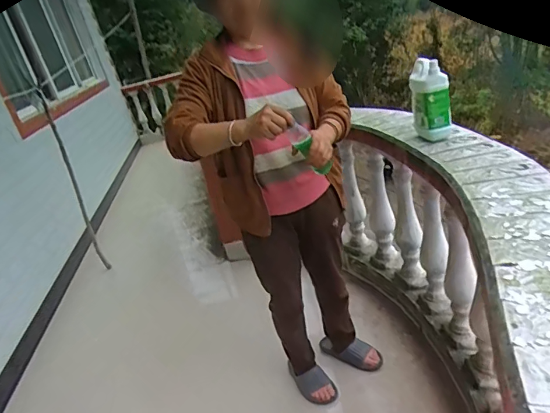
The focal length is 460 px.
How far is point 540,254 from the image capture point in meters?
0.782

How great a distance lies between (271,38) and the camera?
1272 mm

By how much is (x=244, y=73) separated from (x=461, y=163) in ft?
2.142

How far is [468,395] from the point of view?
1425mm

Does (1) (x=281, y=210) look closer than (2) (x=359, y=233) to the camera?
Yes

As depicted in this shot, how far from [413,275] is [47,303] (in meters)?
1.988

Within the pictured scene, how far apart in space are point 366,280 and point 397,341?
1.345 feet

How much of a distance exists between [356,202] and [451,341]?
788 millimetres

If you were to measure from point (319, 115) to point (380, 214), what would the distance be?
0.908 metres

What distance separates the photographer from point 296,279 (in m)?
1.548

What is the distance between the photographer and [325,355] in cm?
186.2

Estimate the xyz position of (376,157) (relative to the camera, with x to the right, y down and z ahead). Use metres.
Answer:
(0.444, -0.214, 2.002)

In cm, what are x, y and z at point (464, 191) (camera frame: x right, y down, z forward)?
(44.8, -3.7, 108.0)

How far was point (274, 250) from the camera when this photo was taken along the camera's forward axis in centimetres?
146.8

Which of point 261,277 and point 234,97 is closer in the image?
point 234,97

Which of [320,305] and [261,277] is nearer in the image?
[261,277]

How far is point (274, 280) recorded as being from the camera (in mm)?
1559

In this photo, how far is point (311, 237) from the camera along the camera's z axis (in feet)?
4.882

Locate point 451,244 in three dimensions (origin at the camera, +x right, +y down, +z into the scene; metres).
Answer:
(0.600, 0.130, 1.552)

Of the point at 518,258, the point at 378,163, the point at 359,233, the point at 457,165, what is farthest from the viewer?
the point at 359,233

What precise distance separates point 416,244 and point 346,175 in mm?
496

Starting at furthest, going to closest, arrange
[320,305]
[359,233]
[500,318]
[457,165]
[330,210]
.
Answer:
[359,233] → [320,305] → [330,210] → [457,165] → [500,318]

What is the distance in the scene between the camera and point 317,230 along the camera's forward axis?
4.830 ft
